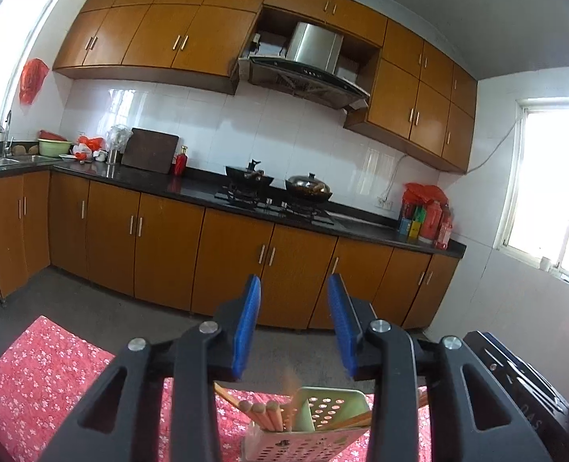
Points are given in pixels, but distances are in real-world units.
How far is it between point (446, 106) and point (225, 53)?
1713 millimetres

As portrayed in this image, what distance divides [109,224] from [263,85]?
1.400m

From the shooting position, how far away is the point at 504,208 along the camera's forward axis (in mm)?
1261

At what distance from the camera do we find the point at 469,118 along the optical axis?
1535mm

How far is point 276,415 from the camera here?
0.378 ft

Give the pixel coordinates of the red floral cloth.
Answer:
(49, 384)

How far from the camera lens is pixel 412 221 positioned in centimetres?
186.5

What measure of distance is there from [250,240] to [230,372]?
4.105ft

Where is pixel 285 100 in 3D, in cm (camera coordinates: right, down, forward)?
(-0.3, -98.1, 165.7)

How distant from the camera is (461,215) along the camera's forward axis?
5.552 ft

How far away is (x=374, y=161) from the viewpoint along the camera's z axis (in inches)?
74.44

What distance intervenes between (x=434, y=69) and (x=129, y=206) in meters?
2.375

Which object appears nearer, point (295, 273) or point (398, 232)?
point (295, 273)

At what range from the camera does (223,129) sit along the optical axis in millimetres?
1646

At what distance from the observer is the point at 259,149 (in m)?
1.728

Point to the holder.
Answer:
(328,435)

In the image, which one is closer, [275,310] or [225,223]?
[225,223]

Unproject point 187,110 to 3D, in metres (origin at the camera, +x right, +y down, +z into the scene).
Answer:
(-0.735, -0.886, 1.563)
